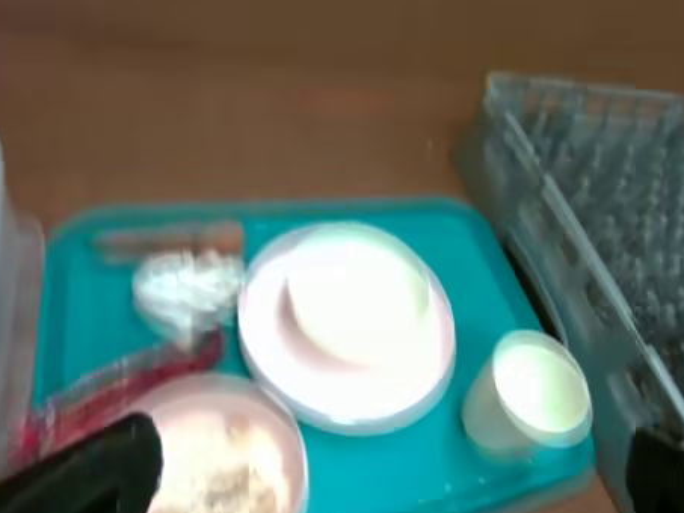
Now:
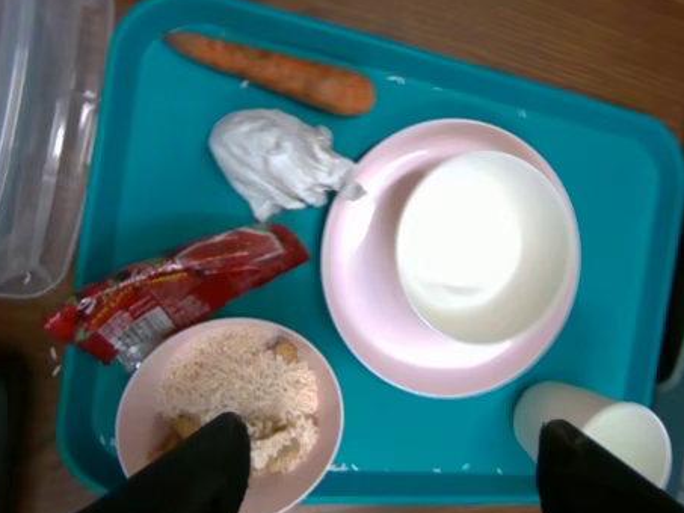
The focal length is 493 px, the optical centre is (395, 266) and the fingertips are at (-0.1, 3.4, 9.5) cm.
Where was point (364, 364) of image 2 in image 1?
[312, 420]
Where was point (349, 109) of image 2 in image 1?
[227, 244]
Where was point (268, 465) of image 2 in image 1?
out of view
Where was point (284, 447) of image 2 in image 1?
[260, 497]
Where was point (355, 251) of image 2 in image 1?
[268, 332]
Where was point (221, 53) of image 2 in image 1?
[128, 238]
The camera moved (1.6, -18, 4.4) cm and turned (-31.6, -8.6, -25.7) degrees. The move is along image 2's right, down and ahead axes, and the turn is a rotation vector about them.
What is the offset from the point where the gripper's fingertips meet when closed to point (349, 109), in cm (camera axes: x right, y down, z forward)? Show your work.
Match in image 1: (227, 244)
Lens distortion: small
With the camera's turn undone = (227, 244) rotated by (31.6, 8.6, 25.7) degrees = (376, -127)
Disparity in y = -127 - 109 = -236 px
Pixels from centre = -127 - 266 = -393 px
Depth = (focal length × move down - pixels from centre × move ahead) / disparity = (493 × (-18) - (-393) × 4.4) / (-236) = (-8874 - (-1729.2)) / (-236) = -7144.8 / (-236) = 30.3 cm
Right of the camera = (x - centre x) × depth / focal length = (349 - 395) × 30.3 / 493 = -2.8 cm
Down from the camera = (y - centre y) × depth / focal length = (109 - 266) × 30.3 / 493 = -9.6 cm
From the fingertips = (right, down, depth) - fingertips = (-2.8, -9.6, 30.3) - (-0.1, 3.4, 9.5) = (-2.7, -13.0, 20.8) cm
If I closed now, would that point be between the fingertips? no
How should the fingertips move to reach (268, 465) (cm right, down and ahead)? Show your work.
Match in image 1: out of view, so can't triangulate
Estimated depth ≈ 29.3 cm
Right of the camera = (x - centre x) × depth / focal length = (268 - 395) × 29.3 / 493 = -7.5 cm
Down from the camera = (y - centre y) × depth / focal length = (465 - 266) × 29.3 / 493 = 11.8 cm
From the fingertips = (right, down, depth) - fingertips = (-7.5, 11.8, 29.3) - (-0.1, 3.4, 9.5) = (-7.4, 8.4, 19.8) cm
If I closed now, would that point be between the fingertips? no
